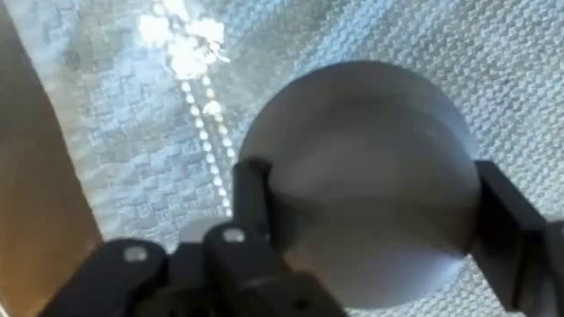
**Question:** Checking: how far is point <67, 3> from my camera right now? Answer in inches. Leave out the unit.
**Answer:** 9.6

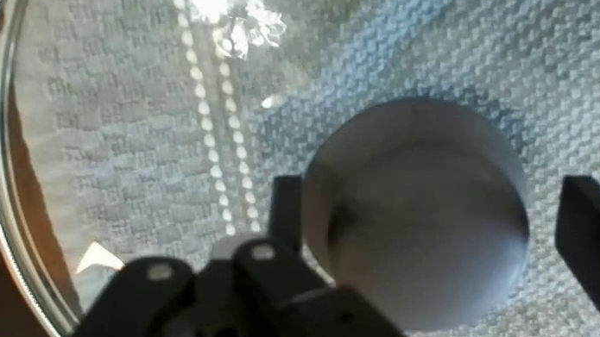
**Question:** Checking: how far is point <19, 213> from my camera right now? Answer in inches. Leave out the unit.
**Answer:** 8.3

